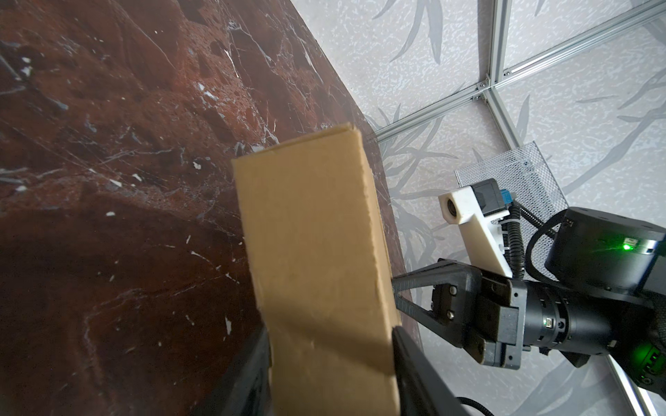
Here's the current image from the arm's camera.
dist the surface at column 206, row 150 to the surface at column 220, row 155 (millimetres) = 13
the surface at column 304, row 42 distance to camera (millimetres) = 455
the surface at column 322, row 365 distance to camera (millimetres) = 84
